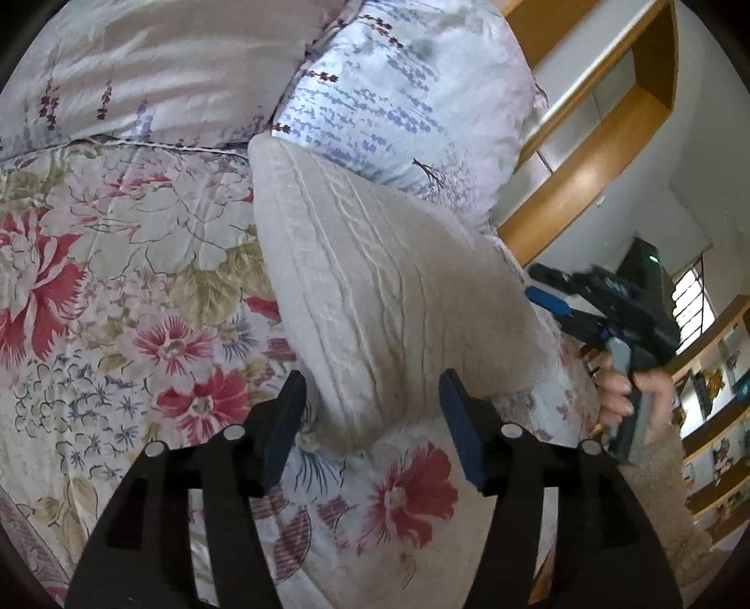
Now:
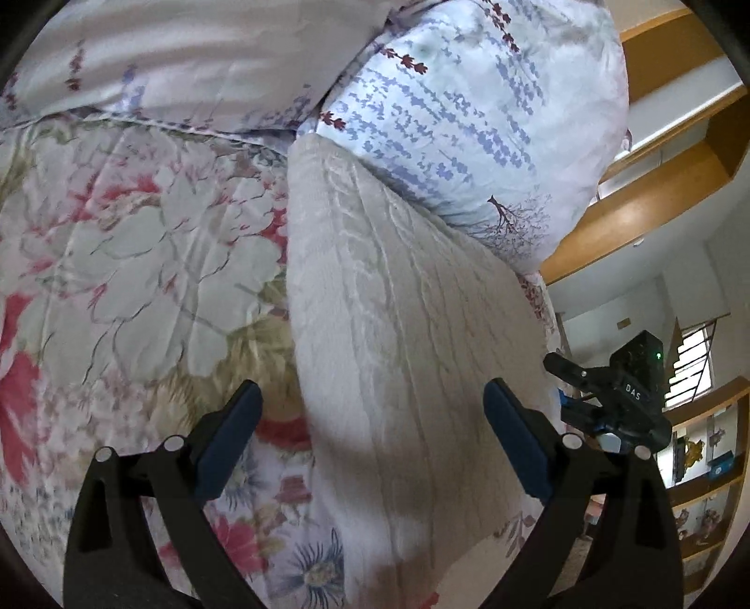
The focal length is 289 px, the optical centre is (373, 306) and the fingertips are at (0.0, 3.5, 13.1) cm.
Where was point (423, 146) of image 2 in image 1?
[348, 131]
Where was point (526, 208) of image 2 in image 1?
[448, 164]
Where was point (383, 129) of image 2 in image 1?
[316, 125]
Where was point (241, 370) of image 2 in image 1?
[236, 268]
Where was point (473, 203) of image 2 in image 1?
[400, 167]
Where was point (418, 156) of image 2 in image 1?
[346, 138]
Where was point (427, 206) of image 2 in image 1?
[365, 177]
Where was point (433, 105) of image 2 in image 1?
[348, 100]
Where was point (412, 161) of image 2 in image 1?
[343, 143]
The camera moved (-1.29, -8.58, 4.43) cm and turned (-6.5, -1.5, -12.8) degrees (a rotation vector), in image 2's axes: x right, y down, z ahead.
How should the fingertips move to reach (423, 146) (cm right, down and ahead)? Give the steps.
In image 1: (348, 131)
Lens distortion: too large to triangulate
Estimated depth ≈ 18.1 cm
Right of the camera ≈ 3.6 cm
Down from the camera ≈ -11.4 cm
Offset = (right, down, depth) − fingertips = (3.6, -11.4, 18.1) − (0.0, 3.5, 13.1) = (3.6, -14.9, 5.0) cm
If I closed now, would that point be between the fingertips? no
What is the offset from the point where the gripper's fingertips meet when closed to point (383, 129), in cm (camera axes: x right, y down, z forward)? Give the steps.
In image 1: (316, 125)
Lens distortion: too large to triangulate
Estimated depth ≈ 16.8 cm
Right of the camera ≈ 0.7 cm
Down from the camera ≈ -11.9 cm
Offset = (right, down, depth) − fingertips = (0.7, -11.9, 16.8) − (0.0, 3.5, 13.1) = (0.7, -15.4, 3.7) cm
If I closed now, would that point be between the fingertips? no
